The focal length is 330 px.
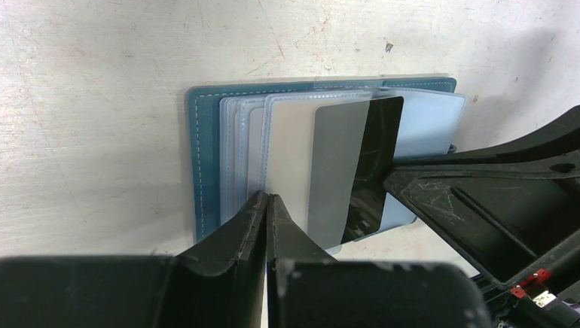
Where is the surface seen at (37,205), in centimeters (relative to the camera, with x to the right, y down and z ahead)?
(-9.5, 1.6, 11.7)

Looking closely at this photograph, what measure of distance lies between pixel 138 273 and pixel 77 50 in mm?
104

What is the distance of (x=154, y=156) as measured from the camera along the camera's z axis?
0.13m

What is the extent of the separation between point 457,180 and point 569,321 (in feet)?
1.16

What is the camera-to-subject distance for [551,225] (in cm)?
16.0

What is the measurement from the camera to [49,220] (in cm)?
12.1

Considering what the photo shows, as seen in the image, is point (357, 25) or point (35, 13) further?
point (357, 25)

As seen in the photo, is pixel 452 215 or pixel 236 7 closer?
pixel 236 7

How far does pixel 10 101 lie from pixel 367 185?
0.523ft

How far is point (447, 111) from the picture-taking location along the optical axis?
0.612 feet

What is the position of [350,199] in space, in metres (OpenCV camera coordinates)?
(0.033, 0.020, 0.181)

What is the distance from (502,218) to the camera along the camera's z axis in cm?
16.8

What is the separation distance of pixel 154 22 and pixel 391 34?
114 millimetres

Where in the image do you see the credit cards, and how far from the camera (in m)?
[337, 159], 0.164 m

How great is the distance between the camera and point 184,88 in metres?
0.13

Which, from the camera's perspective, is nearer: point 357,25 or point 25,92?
point 25,92

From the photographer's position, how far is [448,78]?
20.0 centimetres

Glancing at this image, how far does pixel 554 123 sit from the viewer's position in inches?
7.56
